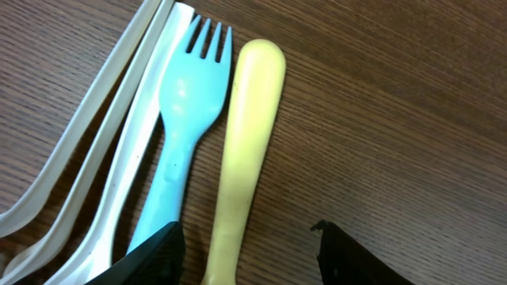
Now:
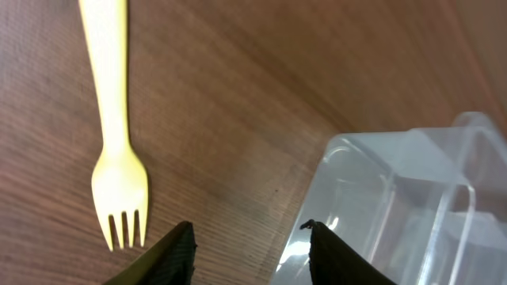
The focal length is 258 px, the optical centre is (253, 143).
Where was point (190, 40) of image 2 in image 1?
[384, 122]
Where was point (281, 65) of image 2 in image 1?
[488, 117]
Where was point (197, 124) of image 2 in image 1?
[410, 220]
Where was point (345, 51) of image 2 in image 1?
out of view
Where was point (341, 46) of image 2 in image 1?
out of view
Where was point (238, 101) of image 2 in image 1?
[448, 179]
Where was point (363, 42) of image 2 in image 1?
out of view
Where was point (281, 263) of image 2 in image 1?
out of view
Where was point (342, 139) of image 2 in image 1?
out of view
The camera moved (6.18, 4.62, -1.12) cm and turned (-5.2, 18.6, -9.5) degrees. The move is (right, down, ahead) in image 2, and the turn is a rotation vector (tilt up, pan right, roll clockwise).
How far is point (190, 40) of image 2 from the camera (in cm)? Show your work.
Same point in image 1: (384, 122)
Lens distortion: small
Corrected for the turn = (384, 122) rotated by (5.2, -18.6, 9.5) degrees = (295, 115)
Shift in x = 295 − 190 = 105 px
Pixels from centre = 295 − 253 = 42 px
Depth = (focal length × move right − pixels from centre × move ahead) ÷ shift = (258 × 6.18 − 42 × (-1.12)) ÷ 105 = (1594.44 − (-47.04)) ÷ 105 = 1641.48 ÷ 105 = 15.6 cm
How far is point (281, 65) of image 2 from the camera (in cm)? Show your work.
Same point in image 1: (488, 117)
Lens distortion: small
Corrected for the turn = (488, 117) rotated by (5.2, -18.6, 9.5) degrees = (370, 126)
Shift in x = 370 − 281 = 89 px
Pixels from centre = 370 − 253 = 117 px
Depth = (focal length × move right − pixels from centre × move ahead) ÷ shift = (258 × 6.18 − 117 × (-1.12)) ÷ 89 = (1594.44 − (-131.04)) ÷ 89 = 1725.48 ÷ 89 = 19.4 cm
